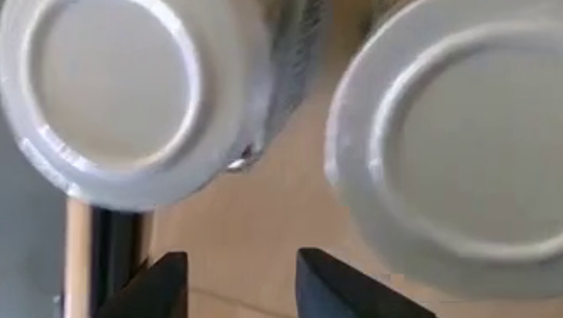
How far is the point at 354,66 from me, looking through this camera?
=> The point at 354,66 sits about 2.8 inches away.
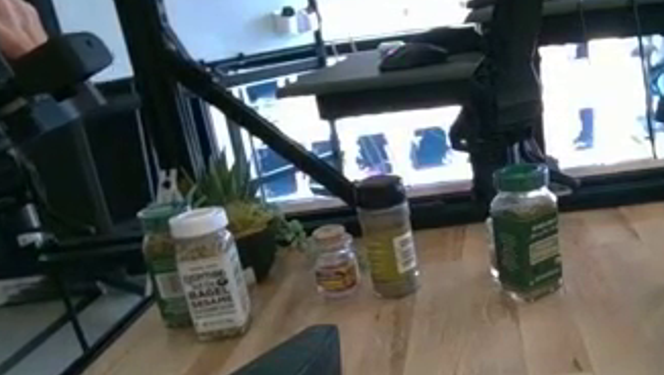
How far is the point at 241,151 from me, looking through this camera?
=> The point at 241,151 sits about 29.7 inches away.
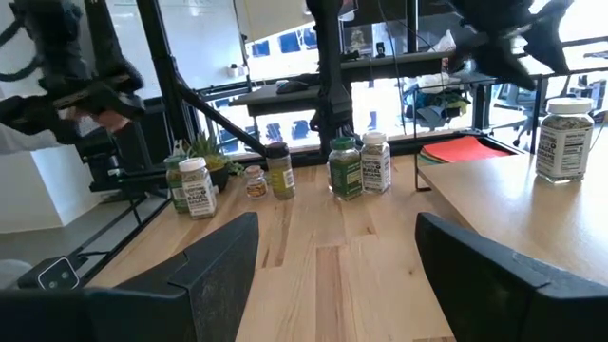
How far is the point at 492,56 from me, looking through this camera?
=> The point at 492,56 sits about 15.4 inches away.
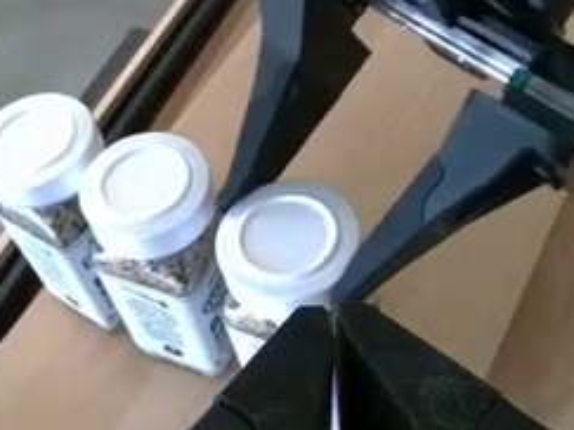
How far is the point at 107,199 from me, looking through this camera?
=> The point at 107,199 sits about 9.8 inches away.
